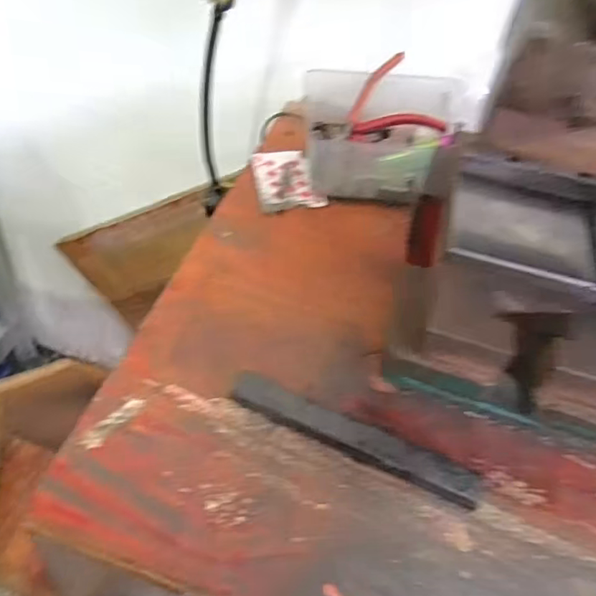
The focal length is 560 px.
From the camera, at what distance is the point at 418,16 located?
533 mm

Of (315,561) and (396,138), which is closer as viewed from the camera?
(315,561)

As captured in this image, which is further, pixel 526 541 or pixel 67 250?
pixel 67 250

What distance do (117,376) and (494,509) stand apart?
23.8cm

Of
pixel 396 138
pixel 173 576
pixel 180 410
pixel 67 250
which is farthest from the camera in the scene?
pixel 67 250

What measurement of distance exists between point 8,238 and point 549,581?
38.49 inches

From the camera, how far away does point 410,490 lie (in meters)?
0.335

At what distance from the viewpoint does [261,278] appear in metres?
0.433

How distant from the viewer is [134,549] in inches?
11.66

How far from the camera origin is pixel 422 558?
30.8 cm

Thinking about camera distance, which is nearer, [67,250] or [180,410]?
[180,410]

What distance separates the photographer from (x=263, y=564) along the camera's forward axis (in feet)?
0.966

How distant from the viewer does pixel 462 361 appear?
291mm

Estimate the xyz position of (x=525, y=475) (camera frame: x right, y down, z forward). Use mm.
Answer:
(134, 105, 349)

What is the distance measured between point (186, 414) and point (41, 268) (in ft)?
2.698

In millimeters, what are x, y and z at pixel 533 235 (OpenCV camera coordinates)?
(133, -36, 326)

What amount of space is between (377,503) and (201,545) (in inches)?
3.91

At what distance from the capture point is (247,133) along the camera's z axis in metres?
0.665

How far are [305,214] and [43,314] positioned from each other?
0.852 metres

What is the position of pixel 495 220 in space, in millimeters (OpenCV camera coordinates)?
(114, -46, 332)

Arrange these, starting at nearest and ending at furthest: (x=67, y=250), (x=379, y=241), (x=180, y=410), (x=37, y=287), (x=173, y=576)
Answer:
(x=173, y=576) → (x=180, y=410) → (x=379, y=241) → (x=67, y=250) → (x=37, y=287)

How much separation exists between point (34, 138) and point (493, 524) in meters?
0.769

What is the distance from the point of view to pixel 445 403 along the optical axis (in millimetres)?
378
